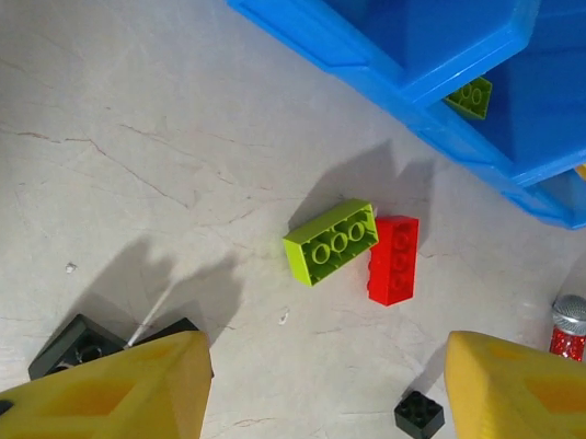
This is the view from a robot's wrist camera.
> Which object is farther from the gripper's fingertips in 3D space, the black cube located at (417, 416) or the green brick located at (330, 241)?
The black cube
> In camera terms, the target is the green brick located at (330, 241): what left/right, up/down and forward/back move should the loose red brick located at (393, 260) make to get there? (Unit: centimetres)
Left: 4.8 cm, up: 1.9 cm, back: 4.2 cm
